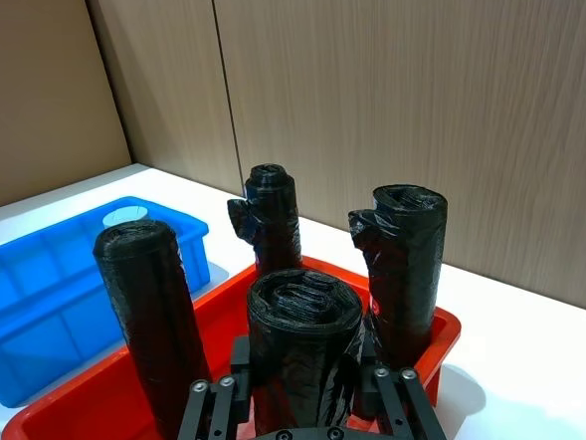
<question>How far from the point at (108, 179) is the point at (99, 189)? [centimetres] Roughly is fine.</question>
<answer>Close to 5 centimetres.</answer>
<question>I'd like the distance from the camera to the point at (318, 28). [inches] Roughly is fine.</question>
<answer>18 inches or so.</answer>
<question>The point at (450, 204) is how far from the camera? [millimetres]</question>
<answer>Its depth is about 416 millimetres.</answer>
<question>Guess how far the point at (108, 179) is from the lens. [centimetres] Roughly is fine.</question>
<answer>I'd say 82 centimetres.</answer>
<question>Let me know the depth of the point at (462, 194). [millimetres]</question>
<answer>402 millimetres, roughly.</answer>
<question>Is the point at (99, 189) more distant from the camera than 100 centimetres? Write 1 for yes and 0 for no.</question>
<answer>0</answer>
